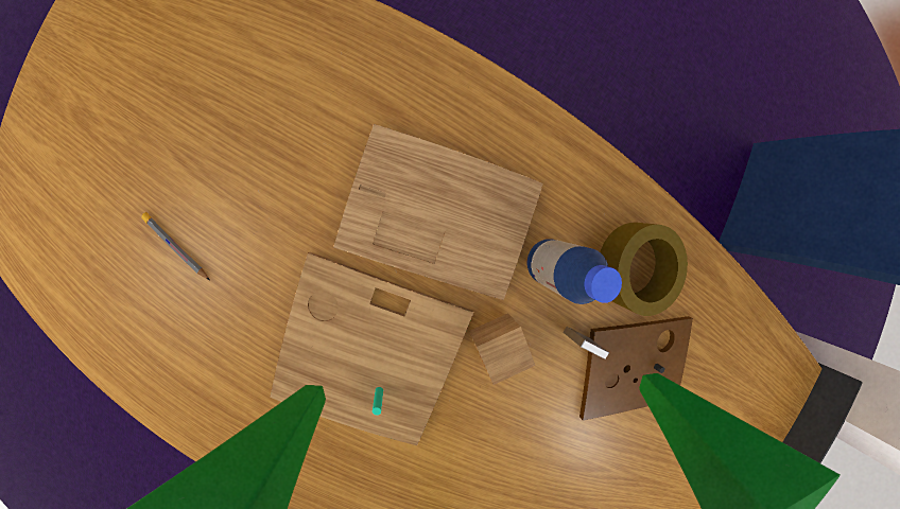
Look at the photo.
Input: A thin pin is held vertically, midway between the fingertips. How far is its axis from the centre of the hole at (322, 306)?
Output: 12.8 centimetres.
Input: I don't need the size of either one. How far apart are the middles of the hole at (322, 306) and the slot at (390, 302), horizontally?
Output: 7.5 centimetres.
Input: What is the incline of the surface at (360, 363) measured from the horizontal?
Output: 0 degrees.
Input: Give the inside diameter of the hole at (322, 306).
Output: 3.5 centimetres.
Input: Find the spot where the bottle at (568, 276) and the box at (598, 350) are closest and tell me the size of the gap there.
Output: 5.8 centimetres.
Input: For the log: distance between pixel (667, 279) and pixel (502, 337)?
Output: 22.8 centimetres.
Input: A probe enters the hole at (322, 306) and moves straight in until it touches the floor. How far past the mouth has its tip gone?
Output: 0.3 centimetres.
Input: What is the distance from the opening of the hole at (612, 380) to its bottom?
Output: 0.3 centimetres.
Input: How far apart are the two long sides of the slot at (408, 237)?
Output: 3.7 centimetres.
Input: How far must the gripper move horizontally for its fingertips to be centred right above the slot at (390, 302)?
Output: 6.2 centimetres.
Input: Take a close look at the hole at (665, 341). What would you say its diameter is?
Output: 3.3 centimetres.
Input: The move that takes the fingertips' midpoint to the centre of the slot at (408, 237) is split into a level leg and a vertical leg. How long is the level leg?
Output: 3.5 centimetres.
